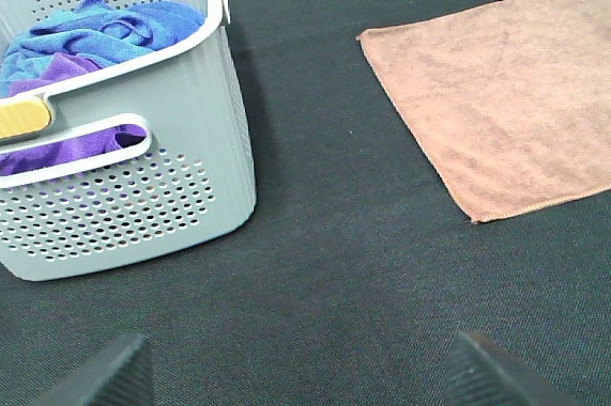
Relative to the gripper, the basket at (x=158, y=197) is on the left.
In this image, the depth of the basket at (x=158, y=197) is roughly 0.413m.
